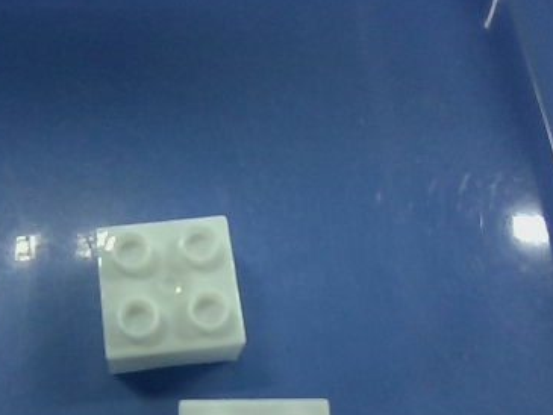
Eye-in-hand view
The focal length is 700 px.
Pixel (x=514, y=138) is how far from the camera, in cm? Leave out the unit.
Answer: 21.7
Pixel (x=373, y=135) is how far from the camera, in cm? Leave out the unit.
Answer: 21.0
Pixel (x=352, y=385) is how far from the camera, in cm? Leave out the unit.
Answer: 17.9
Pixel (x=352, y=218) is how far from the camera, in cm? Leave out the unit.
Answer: 19.8
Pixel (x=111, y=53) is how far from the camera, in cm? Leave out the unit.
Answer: 20.6
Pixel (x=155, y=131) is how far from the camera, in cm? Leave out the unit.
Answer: 19.8
